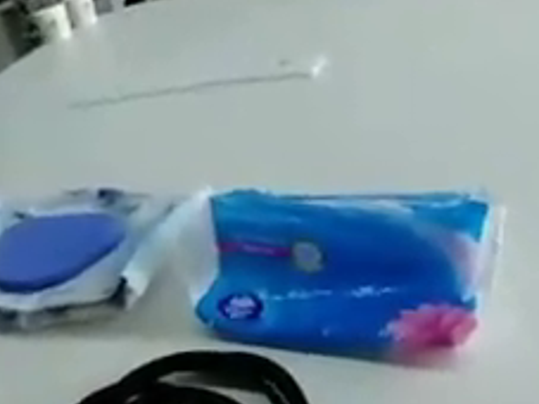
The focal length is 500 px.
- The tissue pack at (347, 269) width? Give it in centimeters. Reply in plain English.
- I'd say 7.2 cm.
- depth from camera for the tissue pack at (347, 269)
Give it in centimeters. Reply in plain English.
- Close to 22.7 cm.
